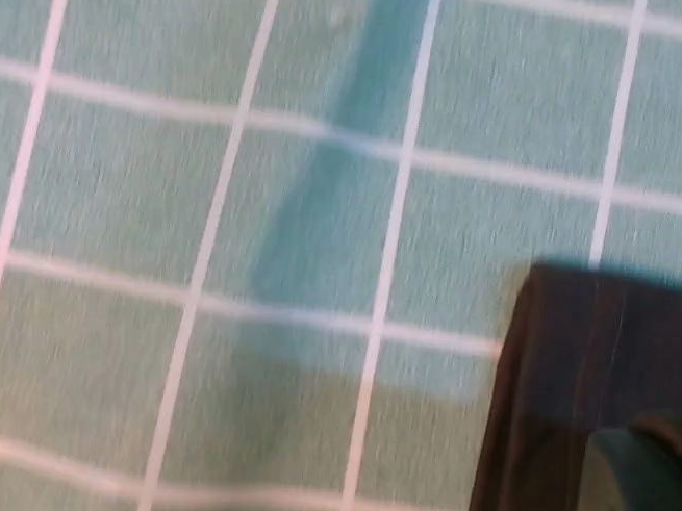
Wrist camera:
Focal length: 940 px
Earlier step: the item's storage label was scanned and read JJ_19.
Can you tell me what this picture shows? A close view of a blue-green cloth with a grid of pale lines, with a dark, folded-looking item at the lower right.
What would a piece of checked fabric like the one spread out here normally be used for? Covering a table or other surface
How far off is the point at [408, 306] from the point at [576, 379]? 0.040 m.
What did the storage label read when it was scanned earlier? JJ_19
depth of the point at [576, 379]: 0.207 m.
